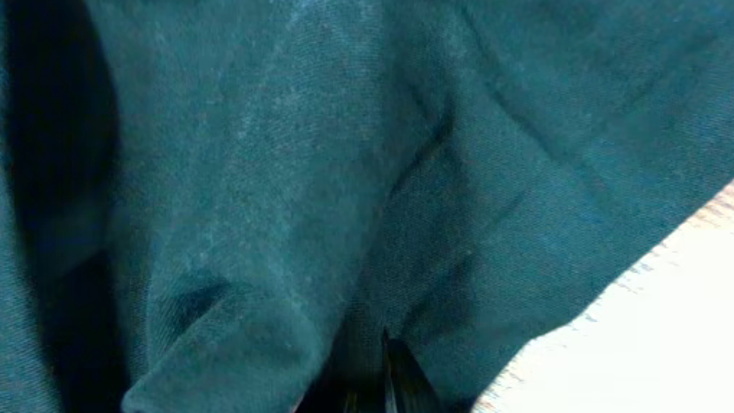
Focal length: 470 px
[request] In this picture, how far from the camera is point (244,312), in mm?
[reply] The depth is 107 millimetres.
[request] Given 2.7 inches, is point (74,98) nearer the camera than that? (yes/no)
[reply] no
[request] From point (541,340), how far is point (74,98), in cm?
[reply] I'd say 13.1 centimetres.
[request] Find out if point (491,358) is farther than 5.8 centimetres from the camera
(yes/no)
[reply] yes
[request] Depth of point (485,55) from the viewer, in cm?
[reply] Looks like 11.3 centimetres.
